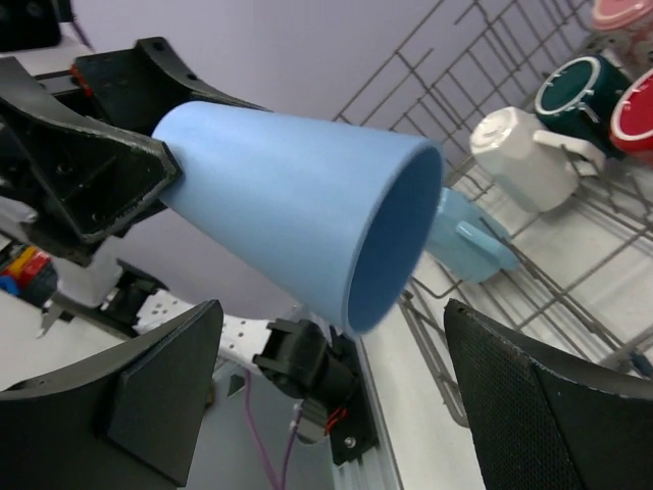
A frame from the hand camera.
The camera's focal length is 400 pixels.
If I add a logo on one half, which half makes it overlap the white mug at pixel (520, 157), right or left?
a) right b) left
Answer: a
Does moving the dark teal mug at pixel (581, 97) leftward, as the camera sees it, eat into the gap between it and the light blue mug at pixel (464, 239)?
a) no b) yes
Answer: b
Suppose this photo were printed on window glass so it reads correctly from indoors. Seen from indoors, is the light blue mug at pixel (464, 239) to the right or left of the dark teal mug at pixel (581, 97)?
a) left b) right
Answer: a
